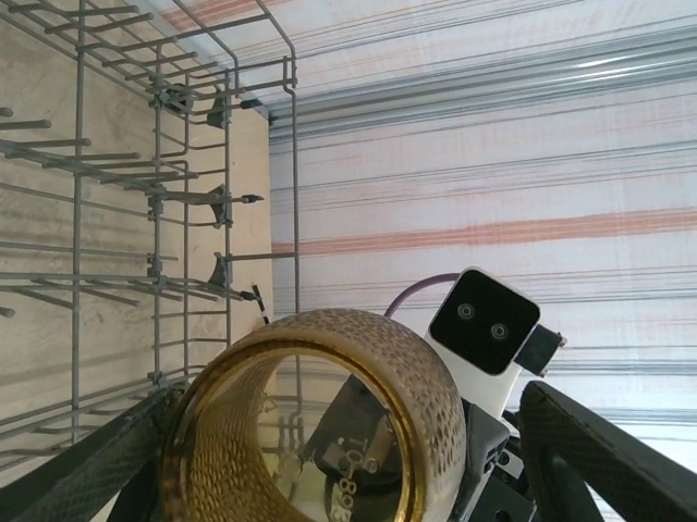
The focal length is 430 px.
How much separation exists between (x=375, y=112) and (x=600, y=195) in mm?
403

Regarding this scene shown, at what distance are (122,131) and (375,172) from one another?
451 millimetres

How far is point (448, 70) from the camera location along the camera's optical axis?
0.70 meters

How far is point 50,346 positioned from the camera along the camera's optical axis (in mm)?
340

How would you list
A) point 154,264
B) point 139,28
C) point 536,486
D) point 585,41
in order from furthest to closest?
point 585,41, point 139,28, point 154,264, point 536,486

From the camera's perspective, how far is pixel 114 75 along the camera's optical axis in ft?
1.39

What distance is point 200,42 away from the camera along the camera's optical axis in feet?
1.92

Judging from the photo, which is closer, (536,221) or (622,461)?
(622,461)

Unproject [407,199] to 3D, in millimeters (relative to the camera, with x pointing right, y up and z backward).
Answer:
(114, 105, -761)

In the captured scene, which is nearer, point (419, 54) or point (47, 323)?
point (47, 323)

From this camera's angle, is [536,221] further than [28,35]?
Yes

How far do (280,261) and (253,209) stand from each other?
0.16 meters

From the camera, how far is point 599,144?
0.68 metres

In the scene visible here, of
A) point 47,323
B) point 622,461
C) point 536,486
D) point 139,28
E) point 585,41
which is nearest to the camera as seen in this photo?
point 622,461

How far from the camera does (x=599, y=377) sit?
26.08 inches

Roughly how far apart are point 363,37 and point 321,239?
350 millimetres

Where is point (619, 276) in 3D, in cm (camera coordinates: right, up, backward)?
(43.3, -2.9, -66.3)

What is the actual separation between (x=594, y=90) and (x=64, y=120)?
0.74 meters

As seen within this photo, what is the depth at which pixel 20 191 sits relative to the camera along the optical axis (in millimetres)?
325

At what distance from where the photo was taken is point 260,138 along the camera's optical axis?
732mm

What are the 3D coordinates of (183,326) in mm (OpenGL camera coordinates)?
(-191, -81, -502)

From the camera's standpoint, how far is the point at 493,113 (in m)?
0.73

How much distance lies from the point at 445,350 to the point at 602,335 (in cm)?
57.9
